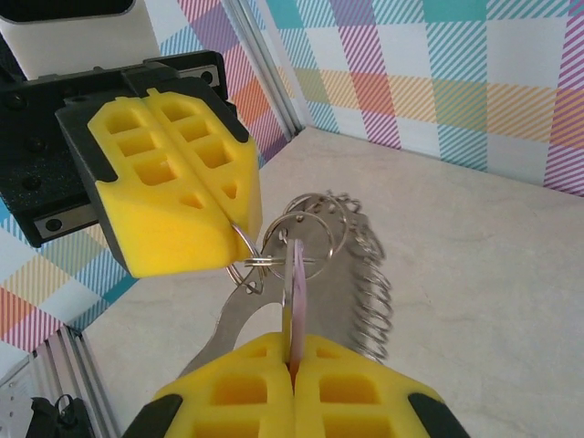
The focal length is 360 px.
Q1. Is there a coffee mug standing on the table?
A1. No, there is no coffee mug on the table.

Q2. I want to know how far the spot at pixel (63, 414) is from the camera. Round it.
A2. 56 cm.

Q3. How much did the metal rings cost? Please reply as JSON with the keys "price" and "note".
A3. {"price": null, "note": "The photo can't show what the rings cost."}

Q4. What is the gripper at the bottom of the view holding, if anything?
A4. A thin, flat item with a lavender side

